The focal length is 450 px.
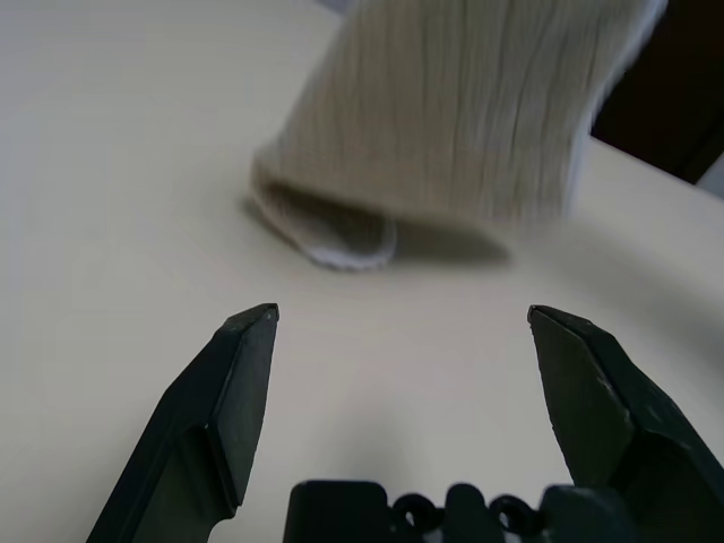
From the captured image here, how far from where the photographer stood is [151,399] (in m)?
0.190

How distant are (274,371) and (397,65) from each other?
0.161 m

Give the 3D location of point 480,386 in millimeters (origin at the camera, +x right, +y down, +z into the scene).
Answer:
(65, 60, 245)

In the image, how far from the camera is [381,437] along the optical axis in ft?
0.668

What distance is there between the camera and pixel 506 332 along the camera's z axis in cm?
28.7

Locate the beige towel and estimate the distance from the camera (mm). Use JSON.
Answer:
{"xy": [453, 126], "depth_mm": 237}

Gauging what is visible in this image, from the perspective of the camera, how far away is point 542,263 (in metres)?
0.367

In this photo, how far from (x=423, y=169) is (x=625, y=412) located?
200mm

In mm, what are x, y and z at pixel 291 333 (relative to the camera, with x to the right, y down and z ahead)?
(-37, 30, 237)

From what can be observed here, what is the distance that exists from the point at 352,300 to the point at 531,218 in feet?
0.391

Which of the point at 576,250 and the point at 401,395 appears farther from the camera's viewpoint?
the point at 576,250

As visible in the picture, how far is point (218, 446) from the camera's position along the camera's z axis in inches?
3.04

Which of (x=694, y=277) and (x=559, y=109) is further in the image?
(x=694, y=277)

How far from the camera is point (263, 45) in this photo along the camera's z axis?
598 mm

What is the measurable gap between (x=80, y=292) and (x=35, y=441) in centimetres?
8.0

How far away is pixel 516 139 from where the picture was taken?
0.241 meters

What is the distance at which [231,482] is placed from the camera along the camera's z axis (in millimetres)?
83

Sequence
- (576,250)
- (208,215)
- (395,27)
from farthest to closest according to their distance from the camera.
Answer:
(576,250) > (208,215) > (395,27)
